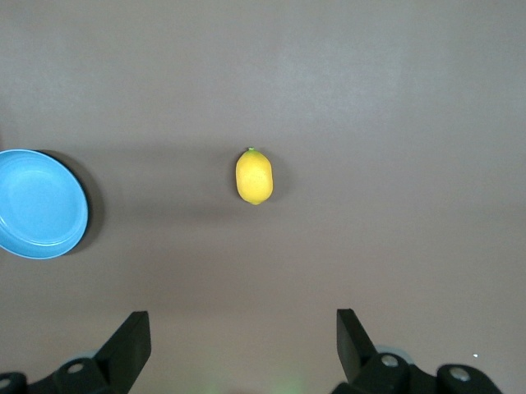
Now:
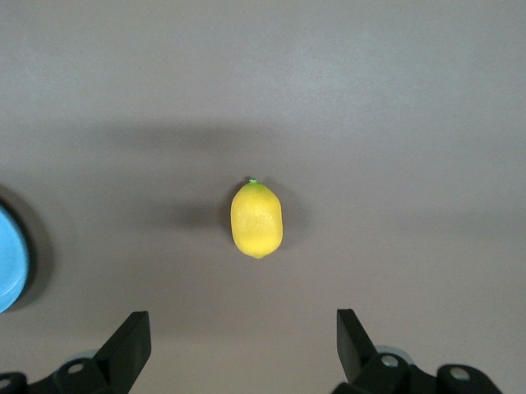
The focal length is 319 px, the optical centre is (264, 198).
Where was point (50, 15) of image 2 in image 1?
[109, 36]
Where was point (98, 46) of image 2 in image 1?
[141, 56]
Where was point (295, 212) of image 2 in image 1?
[282, 173]
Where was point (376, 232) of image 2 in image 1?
[341, 187]
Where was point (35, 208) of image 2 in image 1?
[93, 174]
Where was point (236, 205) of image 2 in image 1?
[239, 165]
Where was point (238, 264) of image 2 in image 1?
[241, 214]
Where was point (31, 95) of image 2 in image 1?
[93, 91]
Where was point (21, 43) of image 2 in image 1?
[89, 56]
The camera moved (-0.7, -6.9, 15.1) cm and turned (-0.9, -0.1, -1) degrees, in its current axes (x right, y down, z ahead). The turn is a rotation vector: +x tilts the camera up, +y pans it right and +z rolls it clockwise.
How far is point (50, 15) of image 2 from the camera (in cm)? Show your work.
Match in image 1: (109, 36)
Lens distortion: small
With the camera's turn undone = (109, 36) rotated by (0.9, 0.1, 1) degrees = (111, 27)
Shift in x = 111 - 50 = 61 px
Pixels from centre = 111 - 264 = -153 px
Depth = (focal length * move right - pixels from centre * move ahead) / shift = (319 * (-0.7) - (-153) * 15.1) / 61 = (-223.3 - (-2310.3)) / 61 = 2087 / 61 = 34.2 cm
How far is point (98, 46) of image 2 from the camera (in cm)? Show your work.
Match in image 1: (141, 56)
Lens distortion: small
With the camera's turn undone = (141, 56) rotated by (0.9, 0.1, 1) degrees = (143, 48)
Shift in x = 143 - 98 = 45 px
Pixels from centre = 143 - 264 = -121 px
Depth = (focal length * move right - pixels from centre * move ahead) / shift = (319 * (-0.7) - (-121) * 15.1) / 45 = (-223.3 - (-1827.1)) / 45 = 1603.8 / 45 = 35.6 cm
